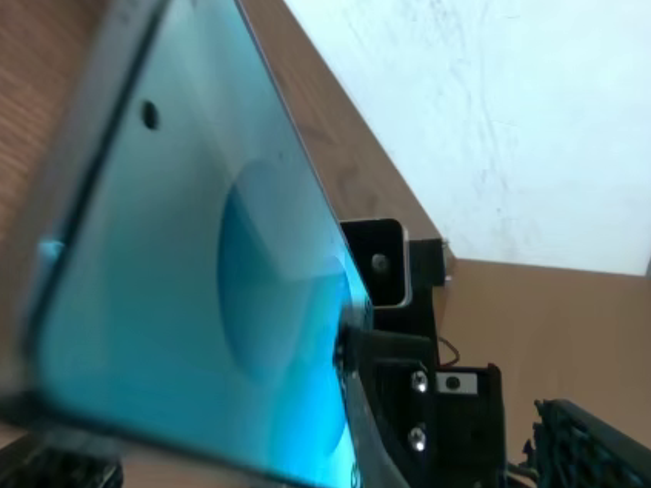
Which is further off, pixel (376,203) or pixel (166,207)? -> pixel (376,203)
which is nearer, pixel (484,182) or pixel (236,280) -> pixel (236,280)
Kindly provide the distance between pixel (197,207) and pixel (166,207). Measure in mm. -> approx. 7 mm
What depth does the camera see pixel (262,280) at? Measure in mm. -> approx. 89 mm
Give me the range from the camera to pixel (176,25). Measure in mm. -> approx. 64 mm
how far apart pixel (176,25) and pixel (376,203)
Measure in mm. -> approx. 661 mm
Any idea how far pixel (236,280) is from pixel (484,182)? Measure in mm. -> approx. 716 mm
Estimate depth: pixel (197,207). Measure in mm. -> approx. 69 mm
